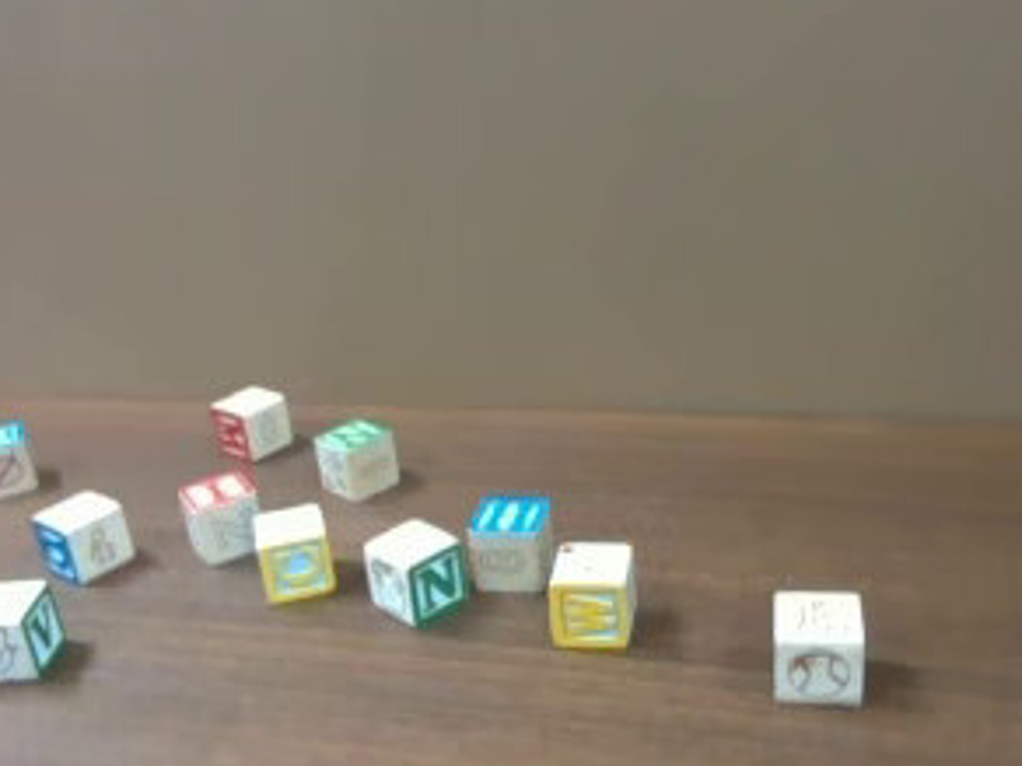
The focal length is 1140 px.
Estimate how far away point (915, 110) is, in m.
0.552
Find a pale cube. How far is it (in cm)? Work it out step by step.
Position in the image: (817, 617)
Edges: (819, 592), (819, 704)
Span in pixels = 704 - 592 = 112 px
Physical span ≈ 3.9 cm
Distance = focal length * physical span / span in pixels = 1140 * 3.9 / 112 = 39.7 cm
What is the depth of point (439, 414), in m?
0.677
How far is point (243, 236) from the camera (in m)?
0.674
